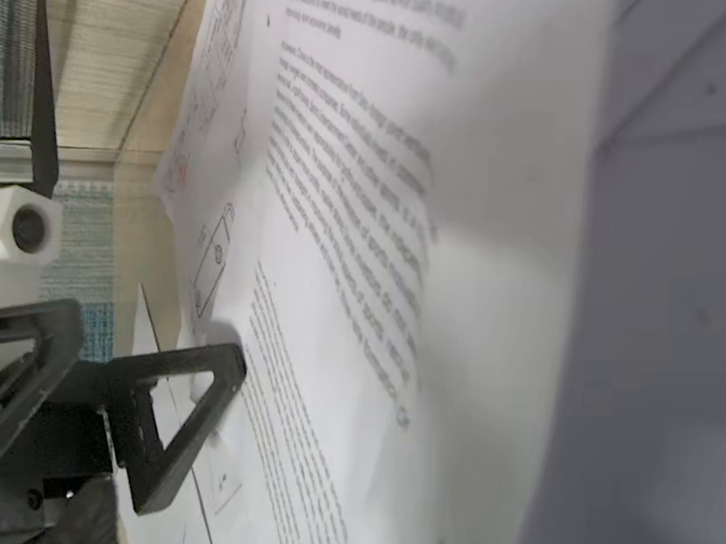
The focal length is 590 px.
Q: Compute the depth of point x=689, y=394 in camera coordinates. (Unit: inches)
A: about 3.8 inches
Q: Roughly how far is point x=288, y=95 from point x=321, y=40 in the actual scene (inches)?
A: about 1.3 inches
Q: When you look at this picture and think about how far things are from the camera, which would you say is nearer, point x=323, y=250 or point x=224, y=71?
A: point x=323, y=250
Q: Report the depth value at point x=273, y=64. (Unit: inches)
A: about 8.6 inches
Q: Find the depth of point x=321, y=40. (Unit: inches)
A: about 6.8 inches
